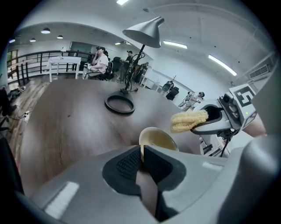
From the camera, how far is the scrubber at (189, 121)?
12.7 centimeters
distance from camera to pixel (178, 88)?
328.1 centimeters
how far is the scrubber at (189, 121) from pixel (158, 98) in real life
65.1 centimeters
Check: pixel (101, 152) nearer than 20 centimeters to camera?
yep
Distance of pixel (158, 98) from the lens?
74.2 centimeters
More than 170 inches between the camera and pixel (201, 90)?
nope
